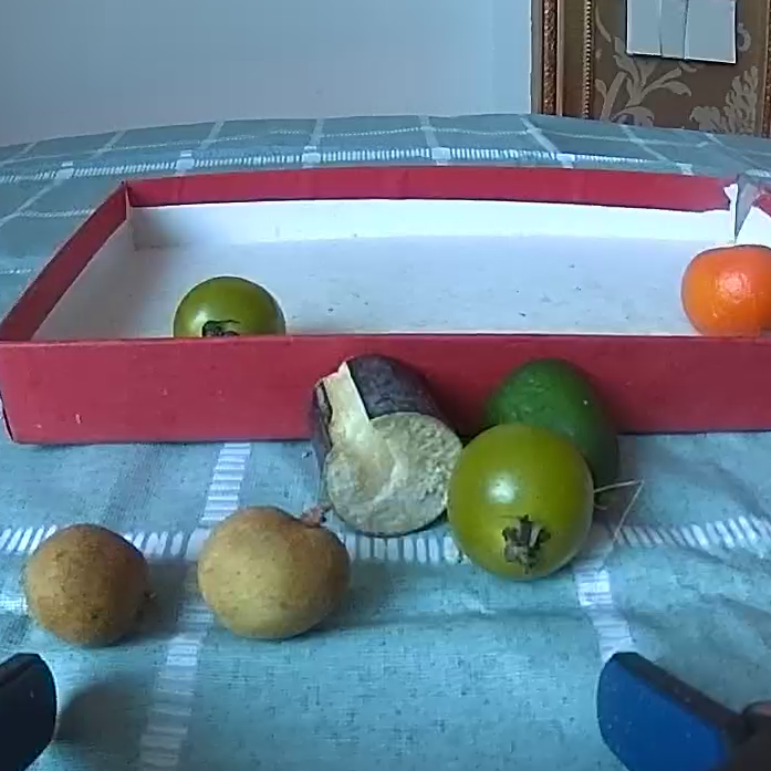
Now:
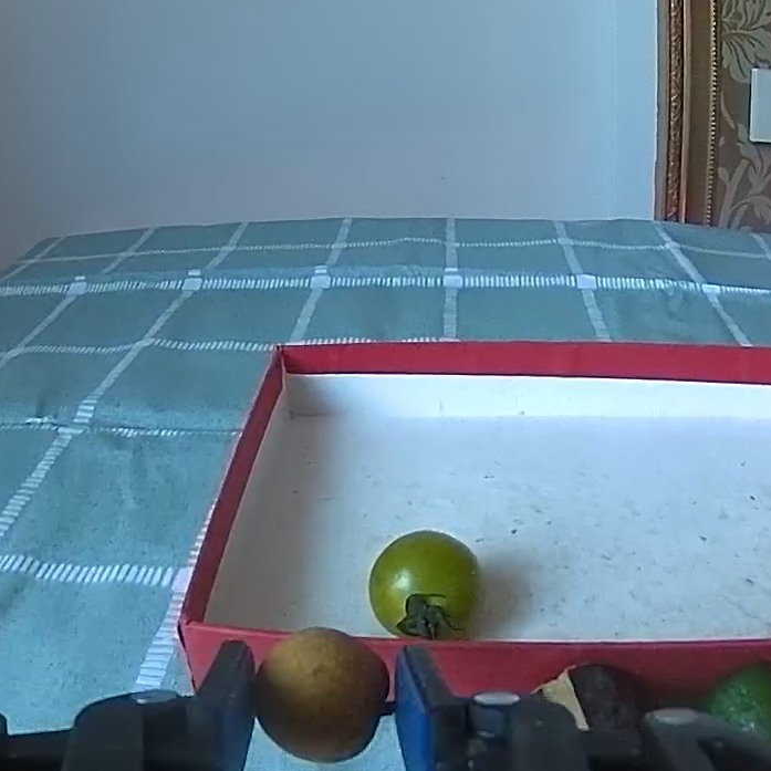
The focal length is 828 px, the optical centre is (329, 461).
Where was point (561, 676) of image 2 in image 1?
[340, 368]
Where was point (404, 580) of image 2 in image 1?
[203, 314]
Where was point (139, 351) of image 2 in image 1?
[8, 221]
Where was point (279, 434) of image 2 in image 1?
[120, 254]
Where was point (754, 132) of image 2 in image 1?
[631, 45]
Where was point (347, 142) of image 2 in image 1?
[228, 61]
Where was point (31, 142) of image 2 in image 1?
out of view
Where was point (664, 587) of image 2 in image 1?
hidden
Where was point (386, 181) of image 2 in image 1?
[266, 99]
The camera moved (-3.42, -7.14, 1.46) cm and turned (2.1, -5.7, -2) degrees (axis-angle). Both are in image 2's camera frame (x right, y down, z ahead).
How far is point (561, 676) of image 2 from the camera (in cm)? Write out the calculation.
Match in image 1: (340, 368)
Lens distortion: too large to triangulate
Depth by eye ≈ 20.2 cm
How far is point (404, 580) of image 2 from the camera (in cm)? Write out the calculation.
Match in image 1: (203, 314)
Lens distortion: small
Corrected for the turn = (203, 314) rotated by (-2.1, 5.7, 2) degrees = (291, 344)
Shift in y = 344 − 580 = -236 px
Pixels from centre = 344 − 461 = -117 px
Depth = (focal length × move down − pixels from centre × move ahead) ÷ shift = (828 × (-7.14) − (-117) × 1.46) ÷ (-236) = (-5911.92 − (-170.82)) ÷ (-236) = -5741.1 ÷ (-236) = 24.3 cm
